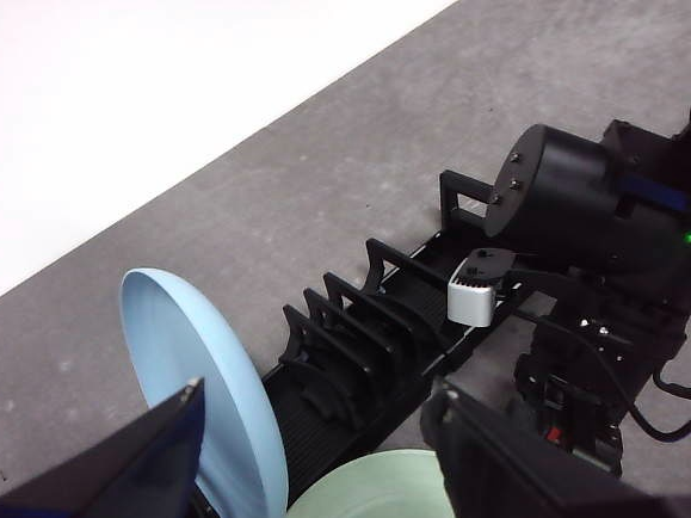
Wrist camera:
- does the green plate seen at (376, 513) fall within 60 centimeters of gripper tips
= Yes
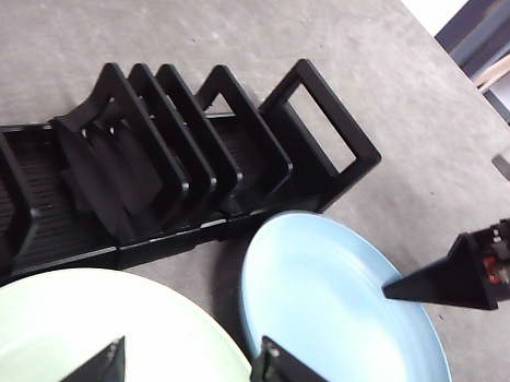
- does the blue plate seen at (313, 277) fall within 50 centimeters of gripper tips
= Yes
